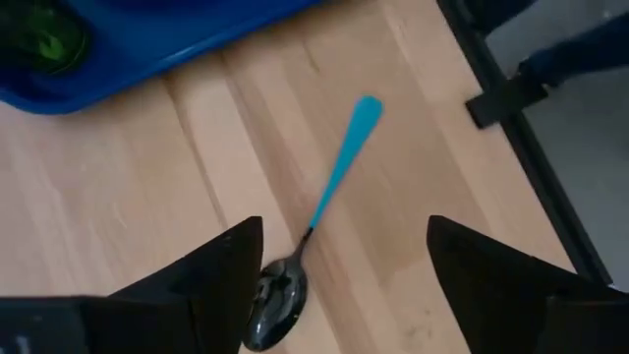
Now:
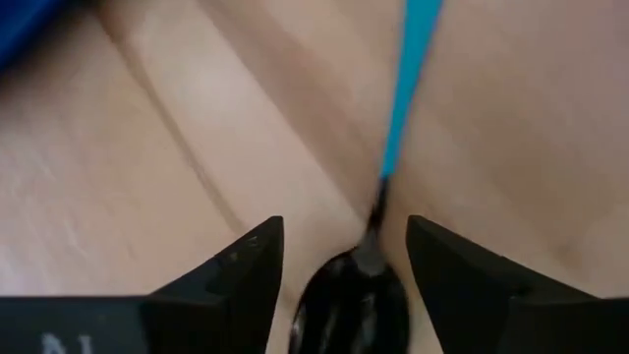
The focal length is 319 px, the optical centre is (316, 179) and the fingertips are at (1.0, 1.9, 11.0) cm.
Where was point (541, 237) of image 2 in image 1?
[375, 273]
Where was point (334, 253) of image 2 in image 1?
[278, 257]
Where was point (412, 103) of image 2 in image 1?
[334, 192]
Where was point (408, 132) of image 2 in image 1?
[328, 206]
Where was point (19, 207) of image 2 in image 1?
[83, 187]
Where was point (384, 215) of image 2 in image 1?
[306, 246]
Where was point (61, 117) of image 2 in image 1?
[127, 139]
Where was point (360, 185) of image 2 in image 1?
[298, 227]
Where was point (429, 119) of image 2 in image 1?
[341, 201]
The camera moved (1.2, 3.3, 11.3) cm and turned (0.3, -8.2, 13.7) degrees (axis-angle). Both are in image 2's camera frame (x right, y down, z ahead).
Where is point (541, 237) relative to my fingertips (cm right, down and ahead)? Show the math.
Same point in image 1: (375, 273)
Lens distortion: small
Without the rotation = (375, 273) rotated by (-0.3, 8.2, -13.7) degrees = (446, 256)
Parallax in x = 446 − 541 = -95 px
Pixels from centre = 446 − 316 = 130 px
Depth = (focal length × move right − pixels from centre × move ahead) ÷ parallax = (319 × 1.2 − 130 × 11.3) ÷ (-95) = (382.8 − 1469) ÷ (-95) = -1086.2 ÷ (-95) = 11.4 cm
Right of the camera = (x − centre x) × depth ÷ focal length = (541 − 316) × 11.4 ÷ 319 = 8.0 cm
Down from the camera = (y − centre y) × depth ÷ focal length = (237 − 179) × 11.4 ÷ 319 = 2.1 cm
From the fingertips = (right, down, depth) − fingertips = (8.0, 2.1, 11.4) − (1.0, 1.9, 11.0) = (7.0, 0.2, 0.4) cm
Between the fingers? no
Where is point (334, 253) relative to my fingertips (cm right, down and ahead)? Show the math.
Same point in image 1: (278, 257)
Lens distortion: small
Without the rotation = (278, 257) rotated by (-0.3, 8.2, -13.7) degrees = (343, 260)
Parallax in x = 343 − 334 = 9 px, too small to triangulate
Estimated depth ≈ 12.5 cm
Right of the camera = (x − centre x) × depth ÷ focal length = (334 − 316) × 12.5 ÷ 319 = 0.7 cm
Down from the camera = (y − centre y) × depth ÷ focal length = (253 − 179) × 12.5 ÷ 319 = 2.9 cm
From the fingertips = (right, down, depth) − fingertips = (0.7, 2.9, 12.5) − (1.0, 1.9, 11.0) = (-0.3, 1.0, 1.5) cm
Between the fingers? maybe
